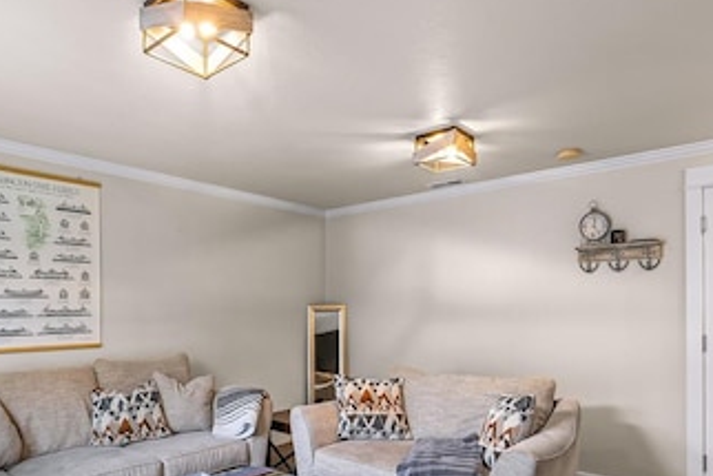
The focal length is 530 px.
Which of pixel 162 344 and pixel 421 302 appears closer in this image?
pixel 162 344

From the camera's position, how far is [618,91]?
8.70 ft

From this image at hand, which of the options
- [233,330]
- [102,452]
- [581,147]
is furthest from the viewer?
[233,330]

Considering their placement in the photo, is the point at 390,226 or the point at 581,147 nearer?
the point at 581,147

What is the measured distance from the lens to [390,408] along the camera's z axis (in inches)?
129

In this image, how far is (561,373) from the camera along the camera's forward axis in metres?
3.86

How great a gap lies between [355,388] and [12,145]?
8.57 ft

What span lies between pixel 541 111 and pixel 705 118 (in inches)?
36.2

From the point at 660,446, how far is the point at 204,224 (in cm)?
363

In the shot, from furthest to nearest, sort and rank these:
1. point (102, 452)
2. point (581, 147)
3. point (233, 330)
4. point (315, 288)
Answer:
point (315, 288), point (233, 330), point (581, 147), point (102, 452)

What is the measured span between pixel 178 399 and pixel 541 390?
2.28m

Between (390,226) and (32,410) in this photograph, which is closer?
(32,410)

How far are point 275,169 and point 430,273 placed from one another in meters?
1.64

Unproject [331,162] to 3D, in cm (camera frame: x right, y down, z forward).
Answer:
(-20, -49, 373)

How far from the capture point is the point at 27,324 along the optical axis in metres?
3.13

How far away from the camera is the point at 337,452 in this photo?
2922mm

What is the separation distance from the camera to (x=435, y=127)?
3099mm

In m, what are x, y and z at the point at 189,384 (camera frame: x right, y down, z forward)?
(-1.17, 1.02, 3.50)

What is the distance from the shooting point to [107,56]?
214 cm

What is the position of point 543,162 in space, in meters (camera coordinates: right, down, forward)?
(1.27, -0.49, 3.83)

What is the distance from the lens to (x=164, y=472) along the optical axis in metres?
2.73

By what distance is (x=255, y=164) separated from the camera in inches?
148

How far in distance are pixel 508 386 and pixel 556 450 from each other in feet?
2.36
